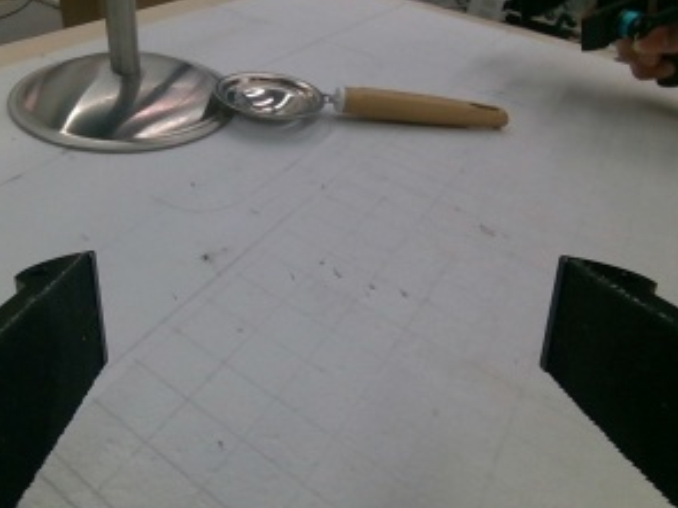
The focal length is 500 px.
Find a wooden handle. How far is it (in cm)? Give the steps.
Position in the image: (373, 104)
Opposite edges: (344, 100), (506, 120)
Size in pixels = √((506 - 344)² + (120 - 100)²) = 163 px
True size ≈ 11.8 cm
Depth = focal length · true size / size in pixels = 500 · 11.8 / 163 = 36.2 cm
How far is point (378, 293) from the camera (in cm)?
21.7
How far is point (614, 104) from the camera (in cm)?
41.6
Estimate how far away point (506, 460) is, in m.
0.160
